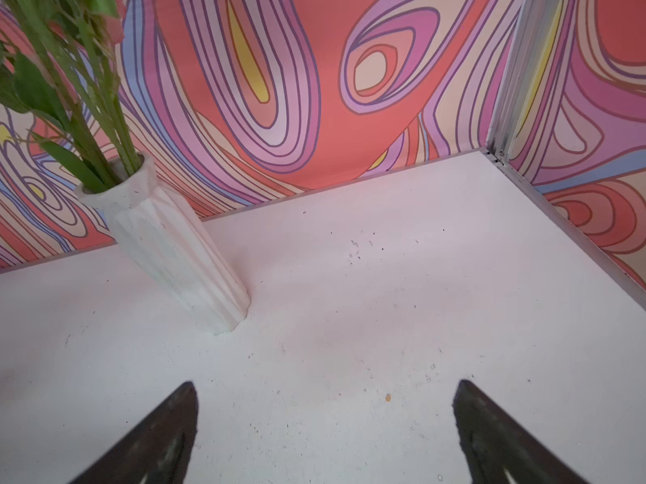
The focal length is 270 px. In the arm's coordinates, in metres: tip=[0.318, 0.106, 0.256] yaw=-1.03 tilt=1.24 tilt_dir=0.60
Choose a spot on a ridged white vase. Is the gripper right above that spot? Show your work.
Ridged white vase: pixel (177, 247)
Spot straight below the gripper: (368, 480)
Gap right in the image ~ -0.177 m
Gap up in the image ~ 0.168 m
Image right, in the arm's axes = (cos(yaw), sin(yaw)) = (cos(-1.03), sin(-1.03)) = (0.515, -0.857)
Image up, in the arm's axes = (-sin(yaw), cos(yaw)) = (0.857, 0.515)
Move = gap right * image right + gap up * image up = -0.177 * (0.515, -0.857) + 0.168 * (0.857, 0.515) = (0.053, 0.238) m
New position = tip + move = (0.318, 0.106) + (0.053, 0.238) = (0.371, 0.344) m
Distance to move = sqrt(0.053**2 + 0.238**2) = 0.244 m
Lined up (within 0.02 m)? 0.244 >= 0.02, so no
